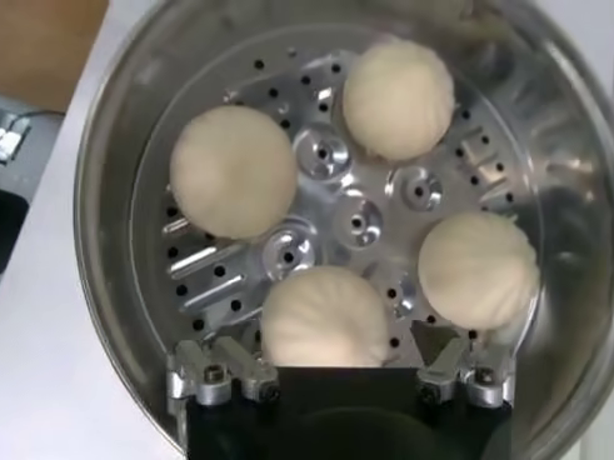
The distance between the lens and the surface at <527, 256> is 234 mm.
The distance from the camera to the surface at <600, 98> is 232 mm.
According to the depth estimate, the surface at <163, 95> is 242 mm from the camera.
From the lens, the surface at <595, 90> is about 232 mm away.
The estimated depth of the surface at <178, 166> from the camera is 219 mm.
